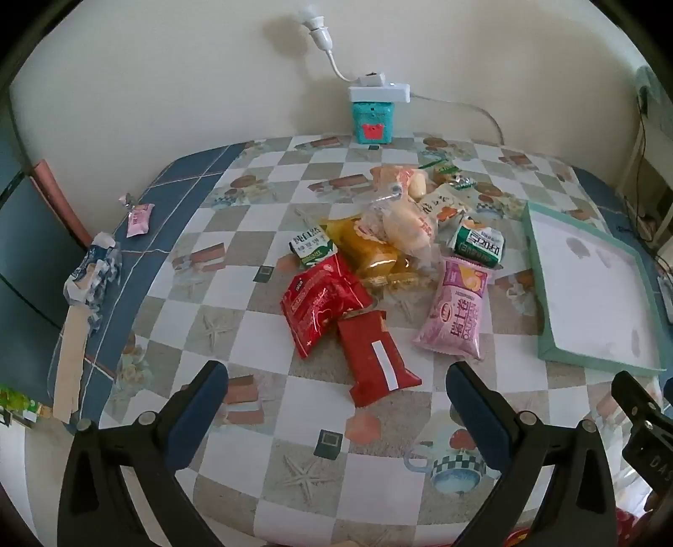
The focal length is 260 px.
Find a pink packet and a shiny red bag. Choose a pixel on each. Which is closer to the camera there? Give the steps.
Pink packet: pixel (449, 331), depth ≈ 20.5 cm
Shiny red bag: pixel (319, 295), depth ≈ 22.7 cm
Comparison: 20.5 < 22.7
Closer to the camera: pink packet
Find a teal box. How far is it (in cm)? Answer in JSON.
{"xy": [372, 118], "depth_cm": 40.7}
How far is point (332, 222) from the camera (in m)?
0.28
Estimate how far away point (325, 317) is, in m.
0.23
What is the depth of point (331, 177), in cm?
40.0
